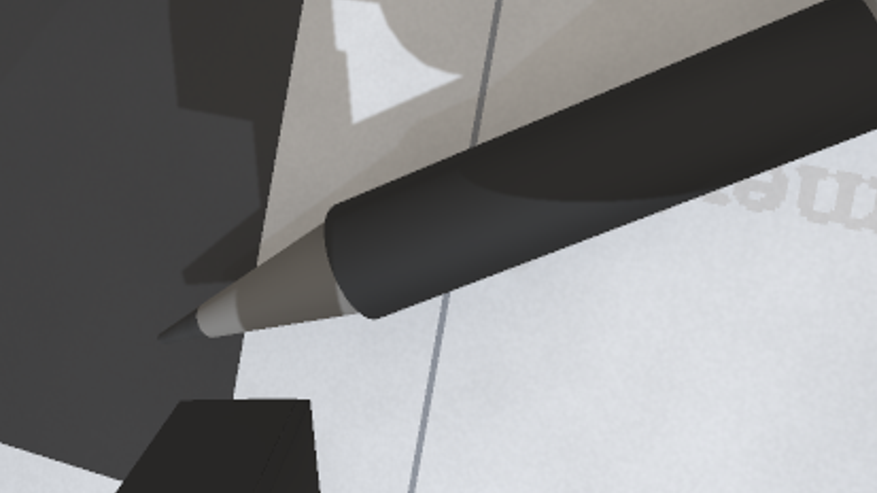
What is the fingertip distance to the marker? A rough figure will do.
32 millimetres.
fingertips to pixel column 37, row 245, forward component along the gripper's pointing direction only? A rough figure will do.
43 millimetres.
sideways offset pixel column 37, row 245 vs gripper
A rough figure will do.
Left by 86 millimetres.
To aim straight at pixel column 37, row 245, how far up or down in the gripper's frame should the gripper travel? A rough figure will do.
Up by 5 millimetres.
